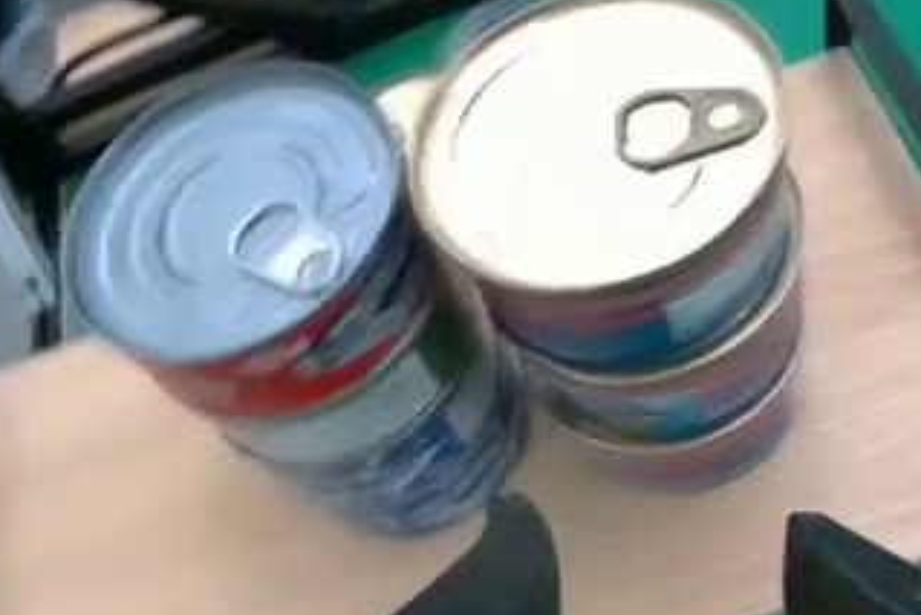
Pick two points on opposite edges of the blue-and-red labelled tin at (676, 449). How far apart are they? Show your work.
Real span ≈ 5.9 cm
Opposite edges: (607, 470), (793, 414)
Apparent span = √((793 − 607)² + (470 − 414)²) = 194 px
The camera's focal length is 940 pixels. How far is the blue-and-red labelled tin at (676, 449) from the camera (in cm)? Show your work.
Distance = focal length × real span / apparent span = 940 × 5.9 / 194 = 28.6 cm
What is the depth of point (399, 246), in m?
0.218
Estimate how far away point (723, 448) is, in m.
0.271
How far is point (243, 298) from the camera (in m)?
0.209
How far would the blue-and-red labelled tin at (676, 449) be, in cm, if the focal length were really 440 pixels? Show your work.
Distance = focal length × real span / apparent span = 440 × 5.9 / 194 = 13.4 cm
